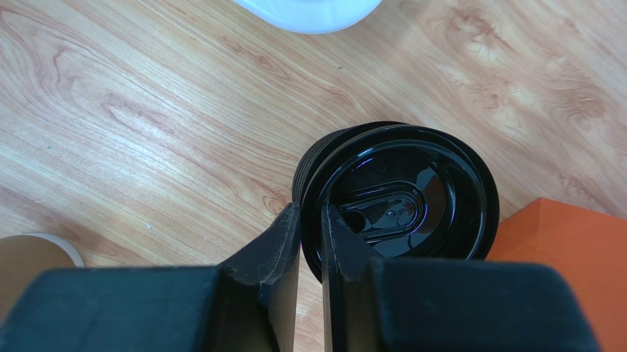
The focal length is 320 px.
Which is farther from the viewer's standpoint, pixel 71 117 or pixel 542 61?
pixel 542 61

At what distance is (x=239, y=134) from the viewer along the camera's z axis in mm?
229

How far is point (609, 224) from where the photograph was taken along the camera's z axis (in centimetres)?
20.3

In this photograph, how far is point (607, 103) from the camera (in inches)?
10.15

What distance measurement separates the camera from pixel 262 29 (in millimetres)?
221

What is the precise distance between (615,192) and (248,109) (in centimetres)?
31.7

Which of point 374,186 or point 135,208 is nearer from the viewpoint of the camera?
point 374,186

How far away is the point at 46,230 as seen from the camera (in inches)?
8.80

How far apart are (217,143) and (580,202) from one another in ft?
1.000

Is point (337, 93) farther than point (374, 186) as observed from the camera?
Yes

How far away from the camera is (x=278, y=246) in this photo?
0.093 metres

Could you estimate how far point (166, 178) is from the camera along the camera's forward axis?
0.228 meters

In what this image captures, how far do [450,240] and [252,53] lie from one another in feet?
0.574

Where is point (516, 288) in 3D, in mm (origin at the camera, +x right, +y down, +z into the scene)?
(21, 12, 33)

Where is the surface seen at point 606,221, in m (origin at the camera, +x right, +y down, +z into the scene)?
(0.195, 0.031, 0.206)

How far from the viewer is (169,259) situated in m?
0.236

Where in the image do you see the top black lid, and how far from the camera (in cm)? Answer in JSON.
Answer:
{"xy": [401, 198], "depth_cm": 15.1}

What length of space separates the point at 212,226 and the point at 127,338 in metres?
0.215
